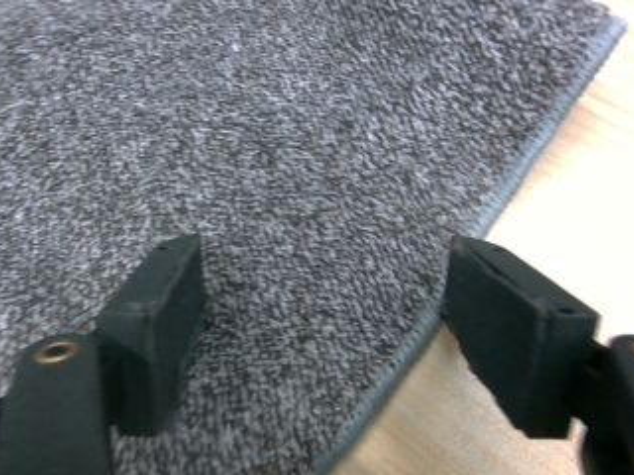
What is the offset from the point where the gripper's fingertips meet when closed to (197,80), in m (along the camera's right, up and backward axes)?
(-0.036, 0.053, -0.011)

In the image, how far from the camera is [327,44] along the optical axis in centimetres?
13.1

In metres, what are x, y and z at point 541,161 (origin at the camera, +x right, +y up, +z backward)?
(0.063, 0.022, -0.126)

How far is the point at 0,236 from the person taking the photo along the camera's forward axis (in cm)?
9.6

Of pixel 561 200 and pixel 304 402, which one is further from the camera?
pixel 561 200

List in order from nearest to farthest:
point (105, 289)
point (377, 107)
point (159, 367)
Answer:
point (159, 367) < point (105, 289) < point (377, 107)

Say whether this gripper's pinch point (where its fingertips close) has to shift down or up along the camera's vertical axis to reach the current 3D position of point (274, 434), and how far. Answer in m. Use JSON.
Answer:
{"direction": "down", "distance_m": 0.031}

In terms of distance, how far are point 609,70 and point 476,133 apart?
0.073 meters

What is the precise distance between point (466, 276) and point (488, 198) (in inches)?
1.03

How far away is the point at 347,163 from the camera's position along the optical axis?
0.107 metres

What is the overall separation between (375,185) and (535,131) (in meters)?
0.044

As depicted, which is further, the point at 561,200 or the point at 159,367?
the point at 561,200

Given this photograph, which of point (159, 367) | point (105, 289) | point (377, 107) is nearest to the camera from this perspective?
point (159, 367)

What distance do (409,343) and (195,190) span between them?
60mm

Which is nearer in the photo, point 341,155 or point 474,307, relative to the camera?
point 474,307

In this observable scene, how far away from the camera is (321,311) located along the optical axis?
92mm

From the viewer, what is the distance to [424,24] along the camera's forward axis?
0.132m

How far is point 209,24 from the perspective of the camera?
0.446ft

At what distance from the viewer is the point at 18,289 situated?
0.091 meters

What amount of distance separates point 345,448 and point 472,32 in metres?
0.118

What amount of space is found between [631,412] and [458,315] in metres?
0.034

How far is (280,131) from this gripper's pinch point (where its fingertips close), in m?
0.036

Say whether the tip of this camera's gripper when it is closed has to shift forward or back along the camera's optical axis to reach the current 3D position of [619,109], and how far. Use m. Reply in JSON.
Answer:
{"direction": "forward", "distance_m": 0.029}

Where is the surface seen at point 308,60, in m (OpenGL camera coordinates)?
(-0.003, 0.053, -0.128)

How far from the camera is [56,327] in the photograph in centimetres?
8.8

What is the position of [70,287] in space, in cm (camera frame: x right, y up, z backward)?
(-5.5, -1.1, -9.1)

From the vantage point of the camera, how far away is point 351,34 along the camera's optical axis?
13.2 cm
